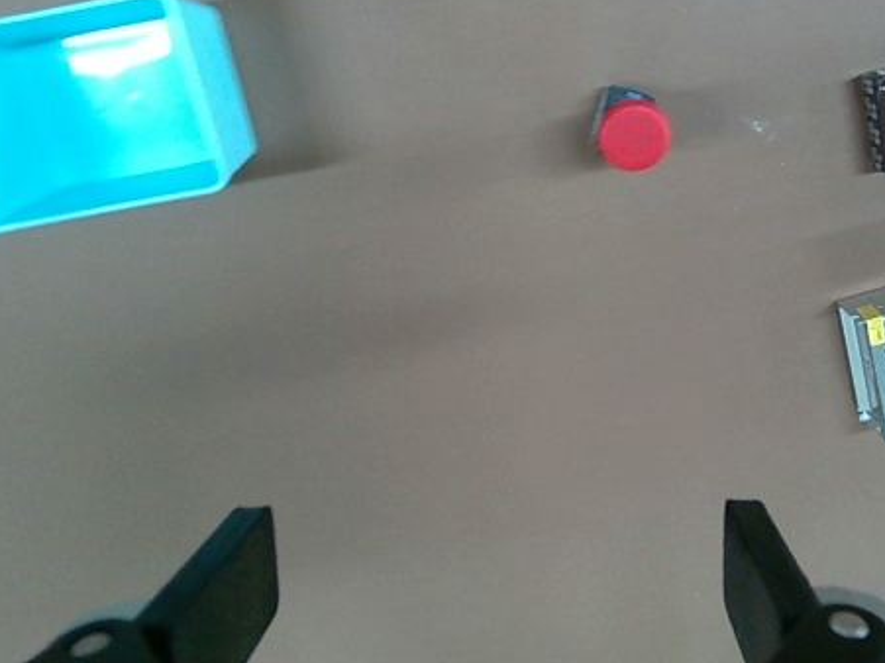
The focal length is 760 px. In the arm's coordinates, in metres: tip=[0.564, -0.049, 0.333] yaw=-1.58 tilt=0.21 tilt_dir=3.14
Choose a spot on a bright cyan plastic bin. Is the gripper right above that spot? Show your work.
Bright cyan plastic bin: at (99, 106)
Where the gripper would land: (532, 176)
Offset right in the picture ≈ -0.270 m
Offset up in the picture ≈ 0.054 m
Picture right, in the arm's axes = (cos(yaw), sin(yaw)) = (cos(-1.58), sin(-1.58)) = (-0.009, -1.000)
Picture up, in the arm's axes = (-sin(yaw), cos(yaw)) = (1.000, -0.009)
Move = offset right × picture right + offset up × picture up = -0.270 × (-0.009, -1.000) + 0.054 × (1.000, -0.009) = (0.056, 0.270) m
Target = tip + move = (0.564, -0.049) + (0.056, 0.270) = (0.620, 0.221) m
Length of the move = √(0.056² + 0.270²) = 0.276 m
Lined up (within 0.02 m)? 0.276 ≥ 0.02, so no
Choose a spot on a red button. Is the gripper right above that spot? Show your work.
Red button: at (634, 132)
Where the gripper would land: (532, 176)
Offset right in the picture ≈ 0.057 m
Offset up in the picture ≈ 0.040 m
Picture right, in the arm's axes = (cos(yaw), sin(yaw)) = (cos(-1.58), sin(-1.58)) = (-0.009, -1.000)
Picture up, in the arm's axes = (-sin(yaw), cos(yaw)) = (1.000, -0.009)
Move = offset right × picture right + offset up × picture up = 0.057 × (-0.009, -1.000) + 0.040 × (1.000, -0.009) = (0.039, -0.057) m
Target = tip + move = (0.564, -0.049) + (0.039, -0.057) = (0.603, -0.106) m
Length of the move = √(0.039² + (-0.057)²) = 0.069 m
Lined up (within 0.02 m)? 0.069 ≥ 0.02, so no
